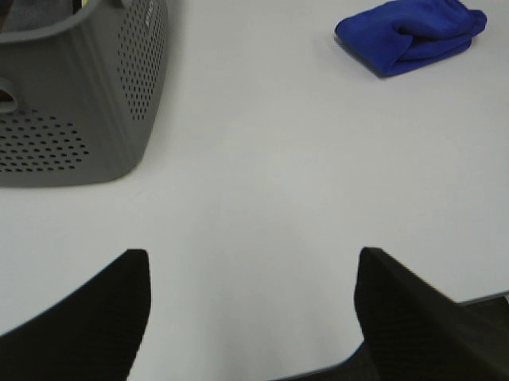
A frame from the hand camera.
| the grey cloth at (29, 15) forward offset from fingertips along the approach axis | 354 mm. |
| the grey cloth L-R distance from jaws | Left 233 mm. |
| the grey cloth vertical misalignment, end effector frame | Up 80 mm. |
